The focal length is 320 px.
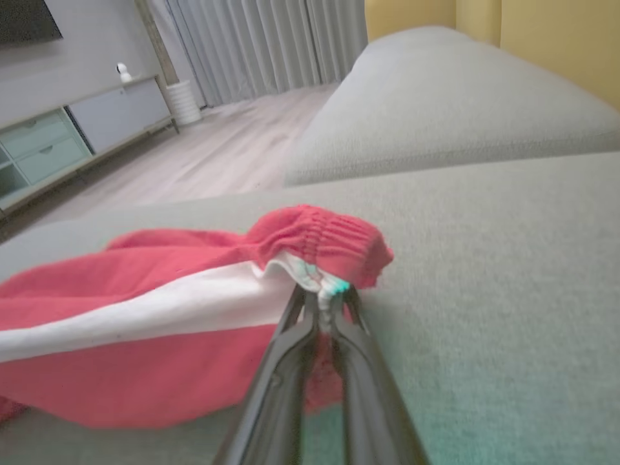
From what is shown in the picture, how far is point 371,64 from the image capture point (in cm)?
117.7

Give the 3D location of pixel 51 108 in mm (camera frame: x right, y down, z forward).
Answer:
(-1513, -729, 1920)

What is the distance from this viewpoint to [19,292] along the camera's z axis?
0.549ft

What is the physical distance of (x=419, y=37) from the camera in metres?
1.60

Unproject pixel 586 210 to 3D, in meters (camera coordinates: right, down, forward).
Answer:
(0.190, -0.015, 0.209)

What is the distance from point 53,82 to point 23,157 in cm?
80.0

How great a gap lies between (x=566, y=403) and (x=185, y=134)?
3144 millimetres

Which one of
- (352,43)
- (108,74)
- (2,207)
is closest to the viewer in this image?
(2,207)

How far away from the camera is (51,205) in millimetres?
1992

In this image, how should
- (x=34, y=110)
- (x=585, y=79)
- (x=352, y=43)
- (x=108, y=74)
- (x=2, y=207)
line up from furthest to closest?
(x=352, y=43) > (x=108, y=74) > (x=34, y=110) > (x=2, y=207) > (x=585, y=79)

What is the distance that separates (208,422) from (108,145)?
2588 mm

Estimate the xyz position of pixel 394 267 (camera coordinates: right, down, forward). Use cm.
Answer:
(5.5, 2.2, 20.2)

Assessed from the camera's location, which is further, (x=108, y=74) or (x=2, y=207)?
(x=108, y=74)

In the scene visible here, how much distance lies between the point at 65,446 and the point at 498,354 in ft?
0.73

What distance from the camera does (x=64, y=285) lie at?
0.542 feet

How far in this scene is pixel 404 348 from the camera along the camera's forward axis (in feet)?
0.50

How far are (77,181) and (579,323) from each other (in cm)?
288.5

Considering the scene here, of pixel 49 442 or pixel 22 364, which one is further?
pixel 49 442

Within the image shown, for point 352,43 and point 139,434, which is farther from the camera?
point 352,43

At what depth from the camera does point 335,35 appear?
127.22 inches

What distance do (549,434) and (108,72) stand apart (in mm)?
3336

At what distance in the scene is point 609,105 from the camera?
1.528 ft

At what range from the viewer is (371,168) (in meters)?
0.51
